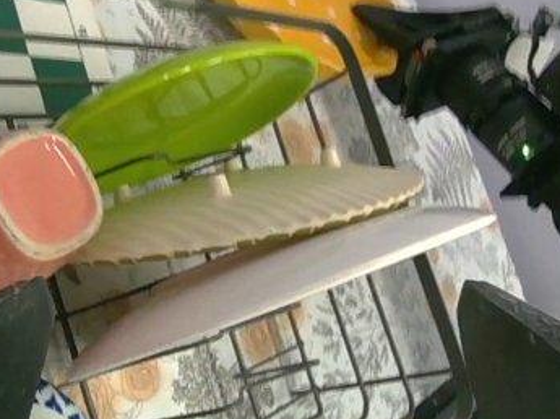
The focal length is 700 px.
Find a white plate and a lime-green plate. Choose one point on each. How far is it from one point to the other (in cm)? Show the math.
White plate: at (239, 288), depth ≈ 24.9 cm
Lime-green plate: at (168, 117), depth ≈ 31.0 cm
Gap across the image ≈ 7.6 cm
Depth gap = 31.0 − 24.9 = 6.1 cm
Distance = √(gap across the image² + depth gap²) = √(7.6² + 6.1²) = 9.7 cm
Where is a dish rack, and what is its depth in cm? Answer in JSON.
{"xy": [278, 398], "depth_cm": 45.8}
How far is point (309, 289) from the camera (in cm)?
22.7
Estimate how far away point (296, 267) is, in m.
0.25
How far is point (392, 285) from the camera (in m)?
0.61
